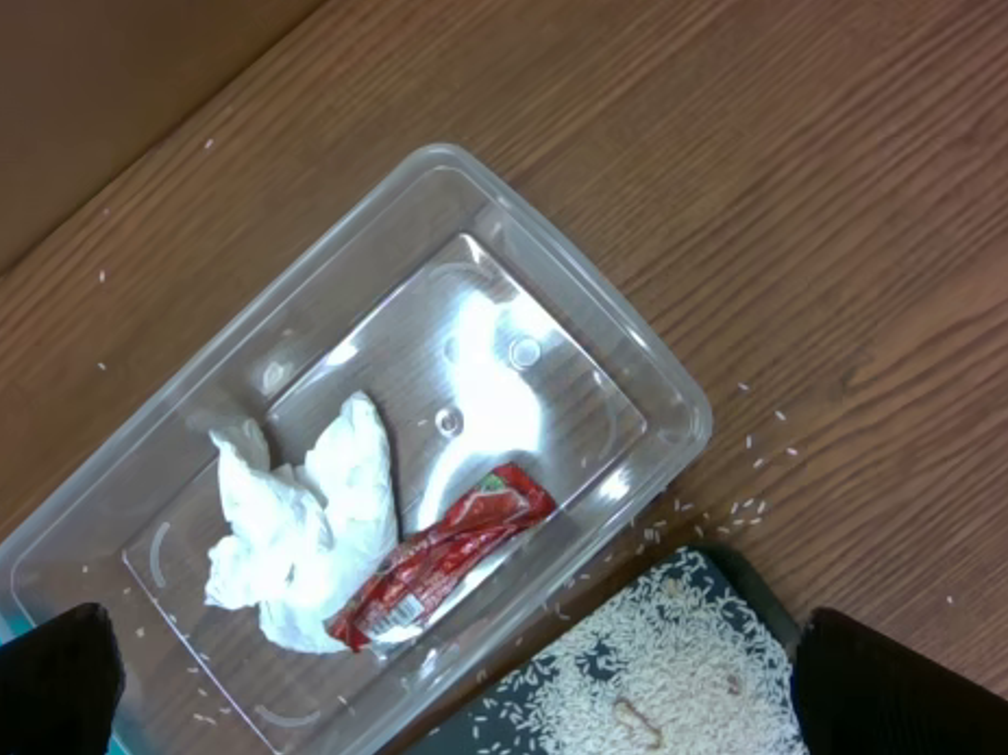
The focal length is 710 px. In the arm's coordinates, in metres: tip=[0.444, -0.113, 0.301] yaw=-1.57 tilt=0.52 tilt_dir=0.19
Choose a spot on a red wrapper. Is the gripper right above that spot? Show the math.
Red wrapper: at (506, 505)
Spot straight below the gripper: (514, 493)
Gap right in the picture ≈ -0.004 m
Gap up in the picture ≈ -0.007 m
Picture right, in the arm's axes = (cos(yaw), sin(yaw)) = (cos(-1.57), sin(-1.57)) = (0.001, -1.000)
Picture up, in the arm's axes = (-sin(yaw), cos(yaw)) = (1.000, 0.001)
Move = gap right · picture right + gap up · picture up = -0.004 · (0.001, -1.000) + (-0.007) · (1.000, 0.001) = (-0.007, 0.004) m
Target = tip + move = (0.444, -0.113) + (-0.007, 0.004) = (0.437, -0.109) m
Distance to move = √((-0.007)² + 0.004²) = 0.008 m
Lined up (within 0.02 m)? 0.008 < 0.02, so yes
